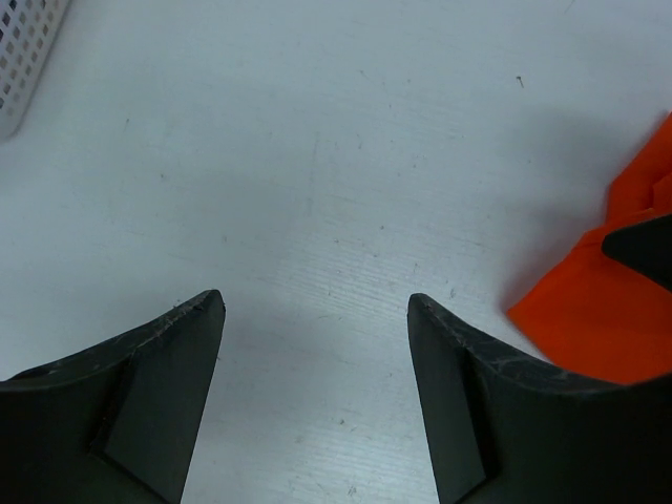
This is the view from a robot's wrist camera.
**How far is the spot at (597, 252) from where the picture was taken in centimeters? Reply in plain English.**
Approximately 26.5 centimeters.

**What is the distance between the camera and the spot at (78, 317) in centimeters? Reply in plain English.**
About 27.7 centimeters.

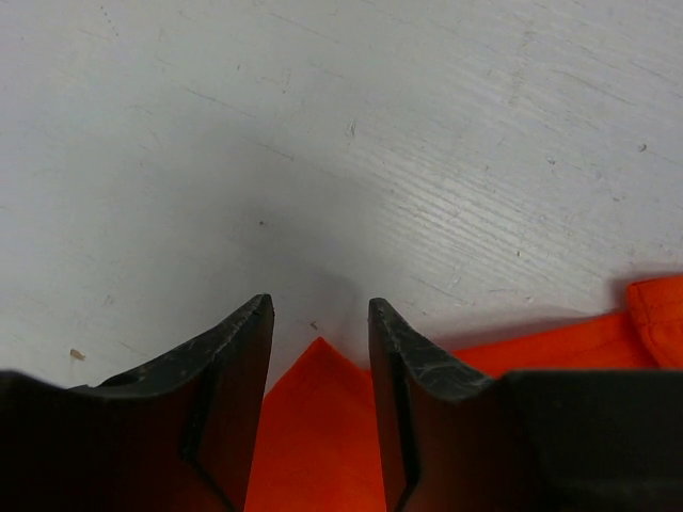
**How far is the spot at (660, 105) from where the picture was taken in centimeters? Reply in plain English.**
Approximately 15.7 centimeters.

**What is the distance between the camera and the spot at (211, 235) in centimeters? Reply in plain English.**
About 17.3 centimeters.

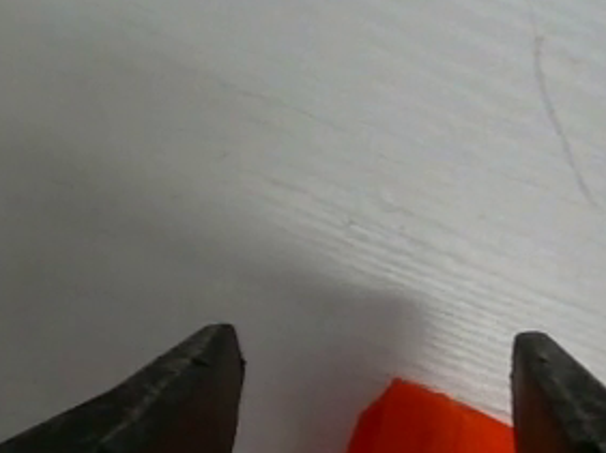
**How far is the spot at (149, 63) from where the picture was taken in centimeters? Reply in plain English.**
Approximately 17.3 centimeters.

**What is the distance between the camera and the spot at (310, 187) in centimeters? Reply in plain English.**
About 17.6 centimeters.

